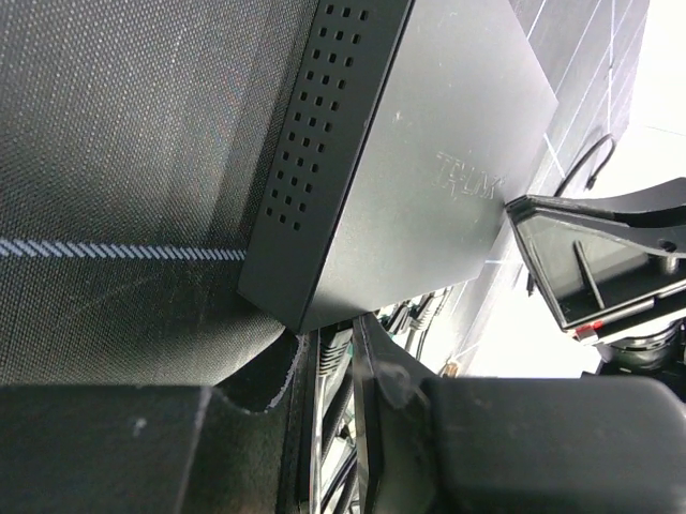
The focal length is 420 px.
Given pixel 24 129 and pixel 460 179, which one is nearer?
pixel 24 129

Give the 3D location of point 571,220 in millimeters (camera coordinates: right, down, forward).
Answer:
(114, -20, 210)

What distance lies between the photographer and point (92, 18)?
0.07m

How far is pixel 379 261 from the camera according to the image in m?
0.12

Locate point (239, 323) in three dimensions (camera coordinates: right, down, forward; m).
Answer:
(-0.032, 0.020, 0.127)

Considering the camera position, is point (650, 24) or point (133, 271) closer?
point (133, 271)

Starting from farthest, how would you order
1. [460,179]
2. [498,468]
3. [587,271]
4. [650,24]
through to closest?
[650,24] > [587,271] > [460,179] > [498,468]

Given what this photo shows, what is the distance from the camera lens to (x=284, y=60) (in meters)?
0.10

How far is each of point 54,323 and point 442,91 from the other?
105 mm

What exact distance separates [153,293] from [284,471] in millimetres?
56

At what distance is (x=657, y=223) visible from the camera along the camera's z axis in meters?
0.23

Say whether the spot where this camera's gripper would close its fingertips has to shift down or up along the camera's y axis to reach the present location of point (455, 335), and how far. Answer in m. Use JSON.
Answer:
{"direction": "down", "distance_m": 0.051}

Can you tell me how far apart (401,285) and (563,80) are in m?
0.25

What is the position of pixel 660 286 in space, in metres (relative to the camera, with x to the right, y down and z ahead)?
(0.169, 0.014, 0.221)

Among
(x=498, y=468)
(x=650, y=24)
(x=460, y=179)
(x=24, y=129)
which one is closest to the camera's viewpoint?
(x=498, y=468)

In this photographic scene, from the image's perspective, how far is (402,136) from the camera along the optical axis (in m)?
0.10

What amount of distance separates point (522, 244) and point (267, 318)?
0.14 metres

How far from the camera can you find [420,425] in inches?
1.67

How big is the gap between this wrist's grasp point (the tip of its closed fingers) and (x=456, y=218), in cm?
6.0

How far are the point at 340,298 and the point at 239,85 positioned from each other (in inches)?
2.30

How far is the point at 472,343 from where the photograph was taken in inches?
18.56

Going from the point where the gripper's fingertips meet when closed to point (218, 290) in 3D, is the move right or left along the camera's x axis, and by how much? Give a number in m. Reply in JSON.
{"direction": "left", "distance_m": 0.031}

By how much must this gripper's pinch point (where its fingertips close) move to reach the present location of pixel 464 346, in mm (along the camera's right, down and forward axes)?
(131, 74, 294)

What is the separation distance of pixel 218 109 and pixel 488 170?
4.63 inches

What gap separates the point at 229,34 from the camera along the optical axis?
0.08 metres

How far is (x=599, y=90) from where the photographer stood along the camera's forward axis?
0.43 meters
